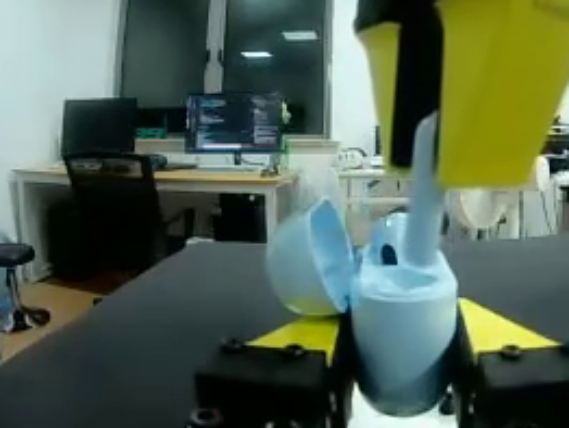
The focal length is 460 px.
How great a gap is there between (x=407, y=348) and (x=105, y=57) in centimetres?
327.8

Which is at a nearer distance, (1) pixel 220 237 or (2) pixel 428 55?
(2) pixel 428 55

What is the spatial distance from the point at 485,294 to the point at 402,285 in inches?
15.33

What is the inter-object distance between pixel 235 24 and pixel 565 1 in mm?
2994

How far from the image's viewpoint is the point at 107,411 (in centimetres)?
26.2

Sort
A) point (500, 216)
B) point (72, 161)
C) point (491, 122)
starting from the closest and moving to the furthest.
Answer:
point (491, 122) < point (500, 216) < point (72, 161)

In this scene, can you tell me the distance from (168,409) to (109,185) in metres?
1.628

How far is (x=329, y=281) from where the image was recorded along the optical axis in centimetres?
11.1

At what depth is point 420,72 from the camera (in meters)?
0.094

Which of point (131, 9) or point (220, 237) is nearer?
point (220, 237)

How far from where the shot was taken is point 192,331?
40.0cm

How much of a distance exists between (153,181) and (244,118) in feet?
2.548

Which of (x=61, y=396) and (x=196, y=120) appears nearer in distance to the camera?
(x=61, y=396)

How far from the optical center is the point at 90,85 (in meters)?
2.857

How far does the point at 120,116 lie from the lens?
244.0 cm

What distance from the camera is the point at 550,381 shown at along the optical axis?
0.071 metres

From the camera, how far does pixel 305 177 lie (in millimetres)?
2592

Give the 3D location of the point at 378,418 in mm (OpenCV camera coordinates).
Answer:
(48, 121, 246)

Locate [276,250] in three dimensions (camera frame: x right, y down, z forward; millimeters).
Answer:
(-2, 9, 116)

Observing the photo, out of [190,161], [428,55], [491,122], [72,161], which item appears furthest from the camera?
[190,161]

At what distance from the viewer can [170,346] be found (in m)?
0.366

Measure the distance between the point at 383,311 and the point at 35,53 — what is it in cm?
284.0

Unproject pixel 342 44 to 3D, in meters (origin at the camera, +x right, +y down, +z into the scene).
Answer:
(0.323, -1.006, 2.579)
